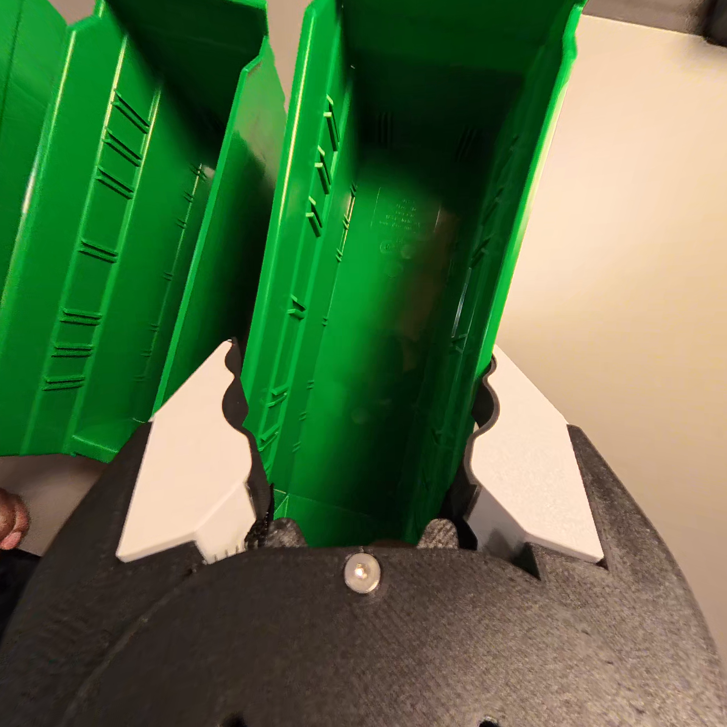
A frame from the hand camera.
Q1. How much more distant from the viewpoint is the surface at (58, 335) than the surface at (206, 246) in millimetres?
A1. 31 millimetres

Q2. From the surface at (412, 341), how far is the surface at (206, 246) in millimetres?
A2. 133 millimetres

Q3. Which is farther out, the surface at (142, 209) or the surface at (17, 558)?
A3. the surface at (17, 558)

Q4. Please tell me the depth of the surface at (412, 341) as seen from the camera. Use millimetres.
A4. 204 millimetres

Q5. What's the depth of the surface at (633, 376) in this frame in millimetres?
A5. 239 millimetres

